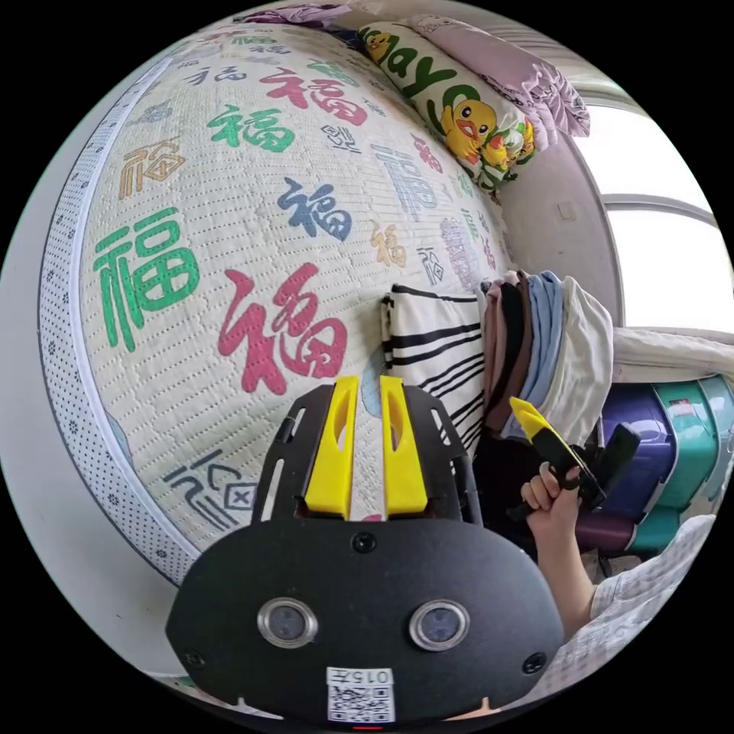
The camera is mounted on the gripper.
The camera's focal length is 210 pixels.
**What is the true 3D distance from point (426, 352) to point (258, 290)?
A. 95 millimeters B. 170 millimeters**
B

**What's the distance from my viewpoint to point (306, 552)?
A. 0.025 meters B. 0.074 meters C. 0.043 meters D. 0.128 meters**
C

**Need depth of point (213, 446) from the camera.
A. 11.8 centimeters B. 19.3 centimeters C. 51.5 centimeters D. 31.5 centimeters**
A

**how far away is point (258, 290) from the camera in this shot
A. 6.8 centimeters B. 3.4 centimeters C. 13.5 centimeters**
C

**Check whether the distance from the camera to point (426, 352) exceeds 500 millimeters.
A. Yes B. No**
B

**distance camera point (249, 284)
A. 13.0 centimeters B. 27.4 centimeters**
A

